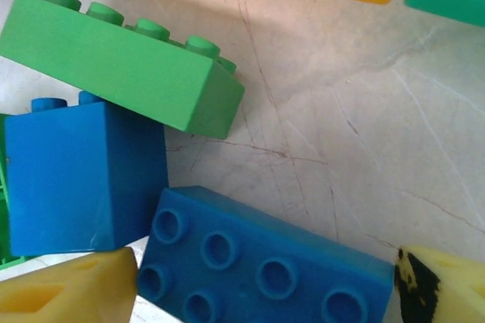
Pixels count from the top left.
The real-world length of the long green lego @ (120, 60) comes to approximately 7 cm.
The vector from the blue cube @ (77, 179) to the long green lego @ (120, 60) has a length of 3 cm.
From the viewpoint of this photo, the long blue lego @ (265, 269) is 8 cm away.
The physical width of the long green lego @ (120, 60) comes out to 2 cm.
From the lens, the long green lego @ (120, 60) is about 9 cm away.
